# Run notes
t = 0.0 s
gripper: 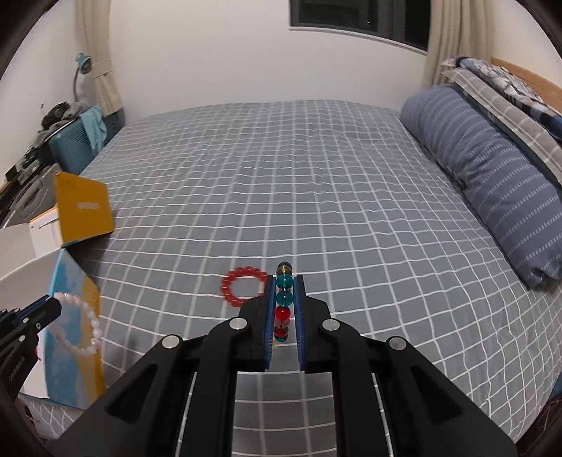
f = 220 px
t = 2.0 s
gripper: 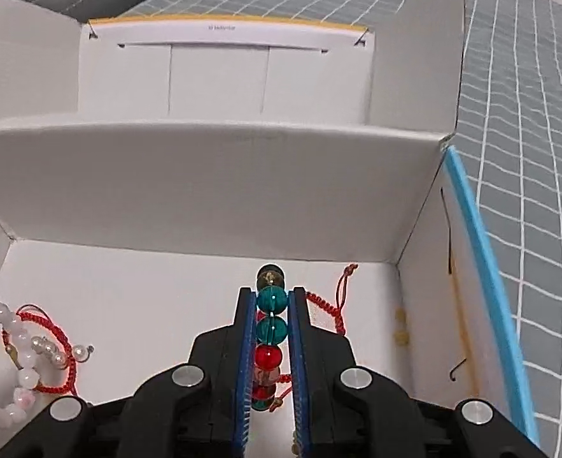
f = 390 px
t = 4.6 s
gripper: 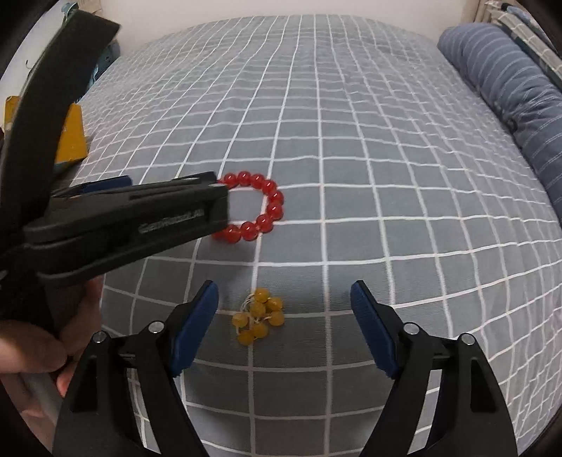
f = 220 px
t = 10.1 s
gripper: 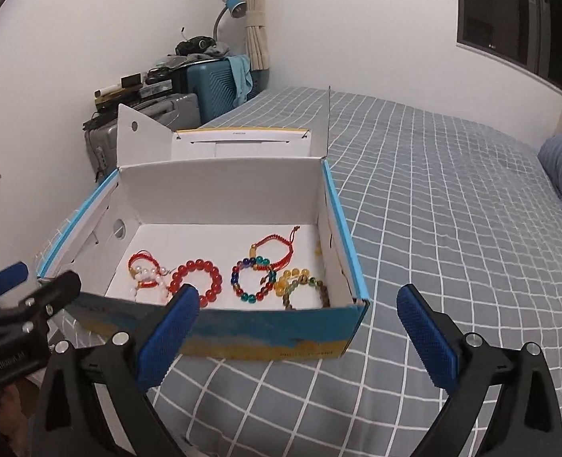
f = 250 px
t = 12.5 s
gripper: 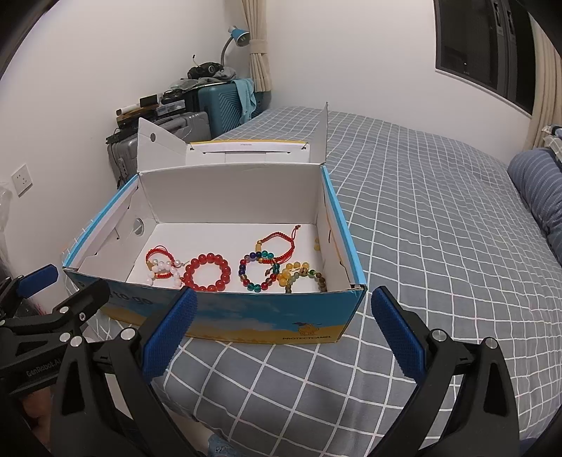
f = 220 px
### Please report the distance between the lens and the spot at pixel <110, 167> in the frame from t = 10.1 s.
658mm

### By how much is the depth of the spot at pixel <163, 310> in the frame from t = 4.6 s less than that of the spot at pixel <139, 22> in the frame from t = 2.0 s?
246mm

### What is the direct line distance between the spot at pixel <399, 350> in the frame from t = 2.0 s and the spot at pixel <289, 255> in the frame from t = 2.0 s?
104mm

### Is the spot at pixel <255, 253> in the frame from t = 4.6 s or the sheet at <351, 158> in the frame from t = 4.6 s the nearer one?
the spot at pixel <255, 253> in the frame from t = 4.6 s

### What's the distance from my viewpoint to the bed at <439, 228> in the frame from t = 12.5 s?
396mm

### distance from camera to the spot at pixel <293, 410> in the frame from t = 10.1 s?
188mm

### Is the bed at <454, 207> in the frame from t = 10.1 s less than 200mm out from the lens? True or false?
false

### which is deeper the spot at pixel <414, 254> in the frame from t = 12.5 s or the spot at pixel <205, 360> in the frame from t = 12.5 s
the spot at pixel <414, 254> in the frame from t = 12.5 s

